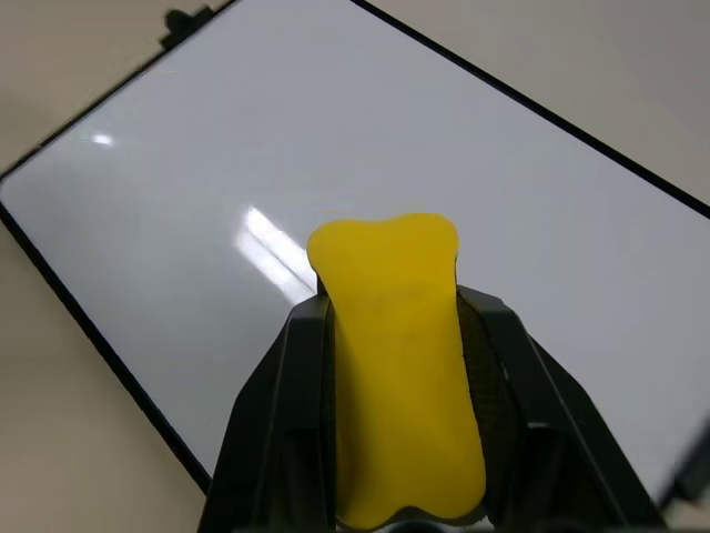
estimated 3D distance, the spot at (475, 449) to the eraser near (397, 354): 2.1 cm.
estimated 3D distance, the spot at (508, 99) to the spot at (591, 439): 16.5 cm.
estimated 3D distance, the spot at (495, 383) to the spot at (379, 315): 2.8 cm.
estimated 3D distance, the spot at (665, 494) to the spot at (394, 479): 11.2 cm.
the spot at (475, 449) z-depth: 7.6 cm.
